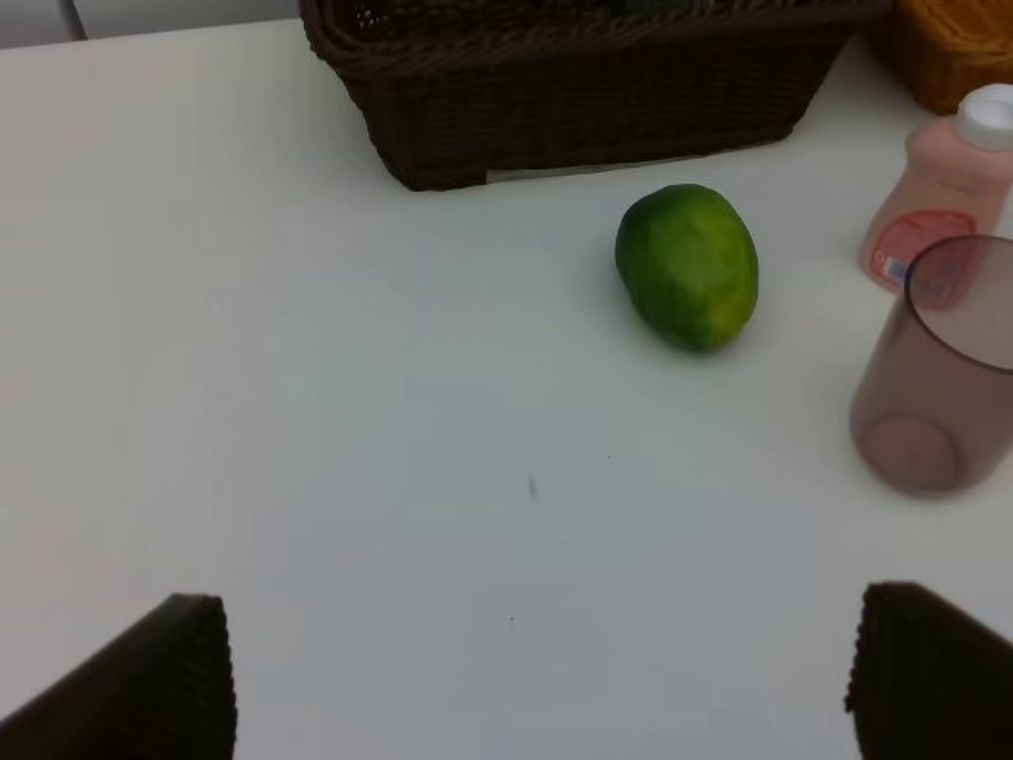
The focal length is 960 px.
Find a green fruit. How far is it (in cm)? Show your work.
Location: (689, 265)
Opposite edges: (657, 192), (724, 346)
Apparent span = √((724 − 657)² + (346 − 192)²) = 168 px
Physical span ≈ 8.0 cm
Distance from the camera = focal length × physical span / apparent span = 960 × 8.0 / 168 = 45.7 cm
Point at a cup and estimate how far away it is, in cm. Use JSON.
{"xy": [936, 372], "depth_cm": 36.4}
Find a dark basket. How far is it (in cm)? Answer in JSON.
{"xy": [586, 79], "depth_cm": 48.1}
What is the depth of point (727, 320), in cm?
44.3
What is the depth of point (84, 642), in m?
0.37
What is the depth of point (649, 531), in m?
0.41
